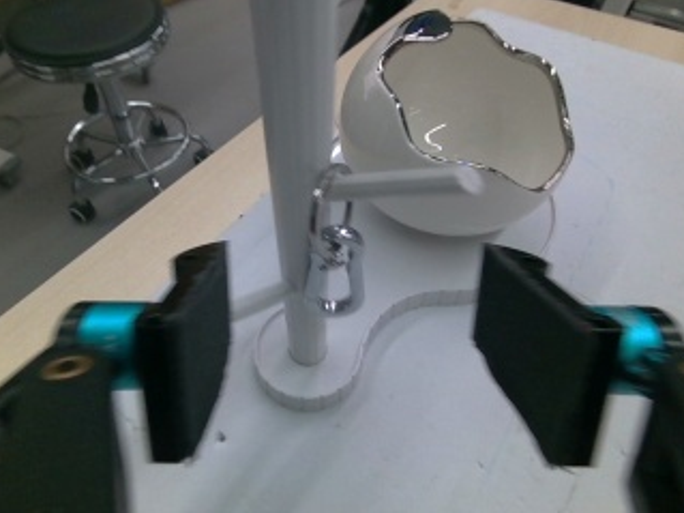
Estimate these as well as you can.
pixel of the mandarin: can't see any mandarin
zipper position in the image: not in view
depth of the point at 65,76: 0.748m
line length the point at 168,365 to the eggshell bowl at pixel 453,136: 0.264m
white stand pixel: 294,192
